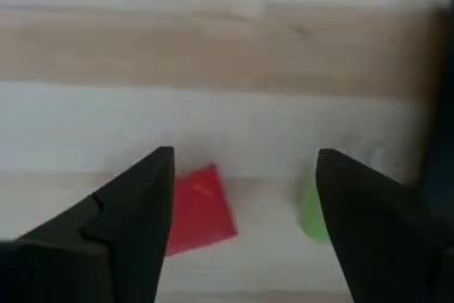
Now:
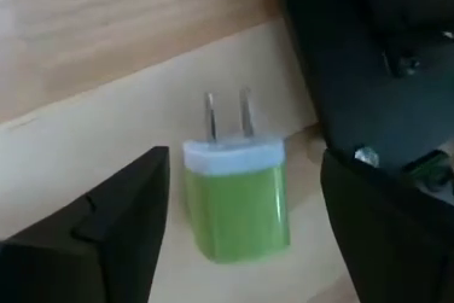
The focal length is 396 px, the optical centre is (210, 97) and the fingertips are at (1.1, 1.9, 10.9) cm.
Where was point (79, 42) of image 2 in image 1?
[286, 62]
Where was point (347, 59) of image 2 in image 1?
out of view
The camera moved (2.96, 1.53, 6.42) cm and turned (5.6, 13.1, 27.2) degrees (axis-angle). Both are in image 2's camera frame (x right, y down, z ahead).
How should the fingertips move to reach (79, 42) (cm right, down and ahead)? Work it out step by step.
In image 1: (286, 62)
Lens distortion: small
Without the rotation = (286, 62) rotated by (-5.6, -13.1, -27.2) degrees = (183, 90)
Disparity in x = 183 − 79 = 104 px
Pixels from centre = 183 − 210 = -27 px
Depth = (focal length × move right − pixels from centre × move ahead) ÷ disparity = (396 × 2.96 − (-27) × 6.42) ÷ 104 = (1172.16 − (-173.34)) ÷ 104 = 1345.5 ÷ 104 = 12.9 cm
Right of the camera = (x − centre x) × depth ÷ focal length = (79 − 210) × 12.9 ÷ 396 = -4.3 cm
Down from the camera = (y − centre y) × depth ÷ focal length = (42 − 97) × 12.9 ÷ 396 = -1.8 cm
Offset = (right, down, depth) − fingertips = (-4.3, -1.8, 12.9) − (1.1, 1.9, 10.9) = (-5.4, -3.7, 2.0) cm
Between the fingers? no
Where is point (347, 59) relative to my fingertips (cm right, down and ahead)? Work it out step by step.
In image 1: out of view, so can't triangulate
Depth by eye ≈ 14.1 cm
Right of the camera = (x − centre x) × depth ÷ focal length = (347 − 210) × 14.1 ÷ 396 = 4.9 cm
Down from the camera = (y − centre y) × depth ÷ focal length = (59 − 97) × 14.1 ÷ 396 = -1.4 cm
Offset = (right, down, depth) − fingertips = (4.9, -1.4, 14.1) − (1.1, 1.9, 10.9) = (3.8, -3.3, 3.2) cm
Between the fingers? no
